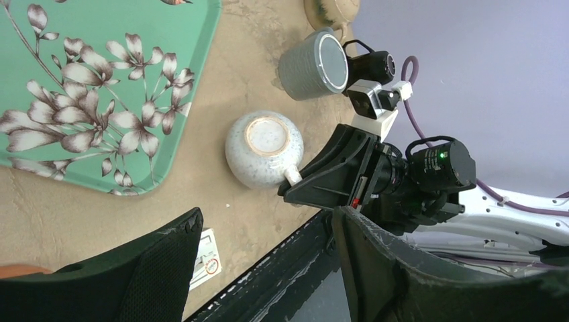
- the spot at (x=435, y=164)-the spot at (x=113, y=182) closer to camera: the spot at (x=113, y=182)
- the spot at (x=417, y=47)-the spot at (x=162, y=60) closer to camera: the spot at (x=162, y=60)
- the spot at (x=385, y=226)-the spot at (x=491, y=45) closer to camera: the spot at (x=385, y=226)
